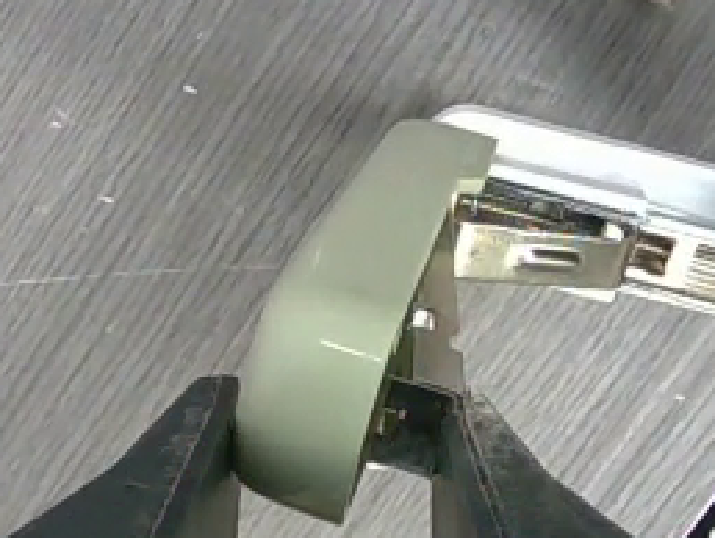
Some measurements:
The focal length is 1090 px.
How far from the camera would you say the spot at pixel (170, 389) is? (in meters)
0.280 m
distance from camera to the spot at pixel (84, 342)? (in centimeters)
27.8 cm
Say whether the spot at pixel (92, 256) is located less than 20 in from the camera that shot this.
yes
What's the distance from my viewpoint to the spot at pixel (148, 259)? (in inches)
10.8 in
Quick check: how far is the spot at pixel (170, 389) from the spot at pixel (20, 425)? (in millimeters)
40 mm
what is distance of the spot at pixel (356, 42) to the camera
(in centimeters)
26.9 cm
